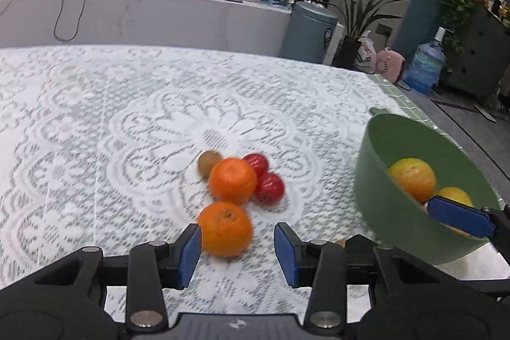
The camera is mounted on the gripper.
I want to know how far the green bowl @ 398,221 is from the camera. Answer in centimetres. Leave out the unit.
24

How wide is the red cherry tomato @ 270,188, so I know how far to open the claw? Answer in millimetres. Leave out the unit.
27

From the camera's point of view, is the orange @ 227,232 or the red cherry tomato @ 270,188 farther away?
red cherry tomato

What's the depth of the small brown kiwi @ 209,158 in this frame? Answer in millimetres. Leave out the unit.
296

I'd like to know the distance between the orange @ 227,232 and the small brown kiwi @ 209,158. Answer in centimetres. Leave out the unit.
9

